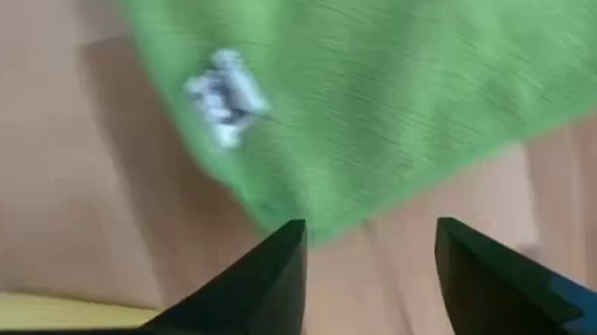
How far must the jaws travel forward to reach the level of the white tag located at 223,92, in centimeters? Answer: ~3.6 cm
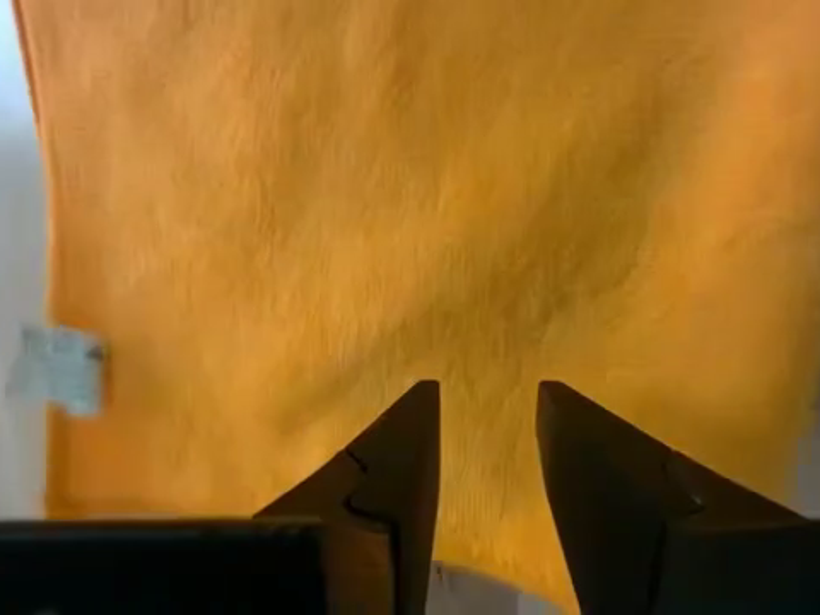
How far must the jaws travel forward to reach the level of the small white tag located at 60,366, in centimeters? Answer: ~6.0 cm
